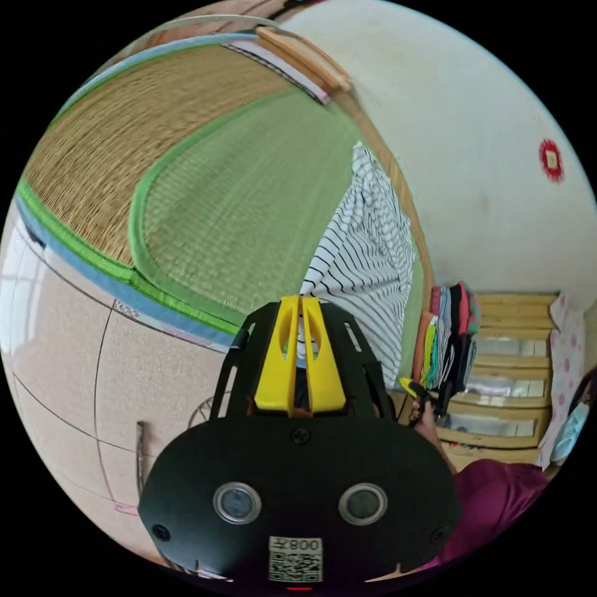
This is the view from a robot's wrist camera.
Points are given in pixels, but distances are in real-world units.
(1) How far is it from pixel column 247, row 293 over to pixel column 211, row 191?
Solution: 150 millimeters.
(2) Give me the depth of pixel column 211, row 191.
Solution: 185 millimeters.
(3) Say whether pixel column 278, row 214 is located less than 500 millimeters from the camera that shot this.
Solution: Yes.
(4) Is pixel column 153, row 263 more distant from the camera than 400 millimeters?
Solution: No.
